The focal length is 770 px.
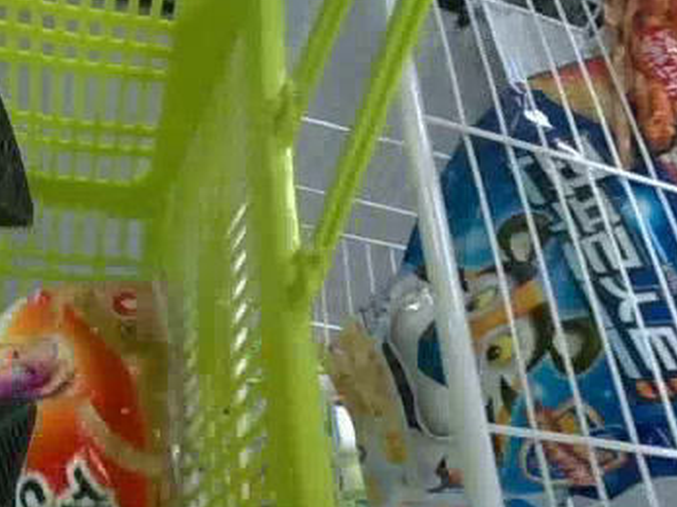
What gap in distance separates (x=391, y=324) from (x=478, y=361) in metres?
0.085

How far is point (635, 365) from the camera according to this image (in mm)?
419

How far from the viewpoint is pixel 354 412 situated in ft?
1.912

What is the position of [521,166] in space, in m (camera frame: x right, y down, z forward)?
(0.116, -0.055, 0.500)

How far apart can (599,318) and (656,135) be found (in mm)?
107

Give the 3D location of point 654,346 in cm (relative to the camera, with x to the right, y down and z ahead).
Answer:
(17.1, 5.1, 42.1)

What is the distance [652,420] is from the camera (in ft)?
1.326

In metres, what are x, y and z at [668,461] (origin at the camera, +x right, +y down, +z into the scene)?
(0.166, 0.105, 0.388)

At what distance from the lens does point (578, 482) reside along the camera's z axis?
0.428 m

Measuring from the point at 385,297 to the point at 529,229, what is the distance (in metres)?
0.142

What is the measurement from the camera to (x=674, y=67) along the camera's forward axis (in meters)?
0.440

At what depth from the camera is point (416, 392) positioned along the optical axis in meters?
0.516

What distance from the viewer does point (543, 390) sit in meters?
0.448

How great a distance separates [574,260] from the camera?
460 mm

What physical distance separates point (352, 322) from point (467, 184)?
6.14 inches

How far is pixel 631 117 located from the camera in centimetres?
45.8
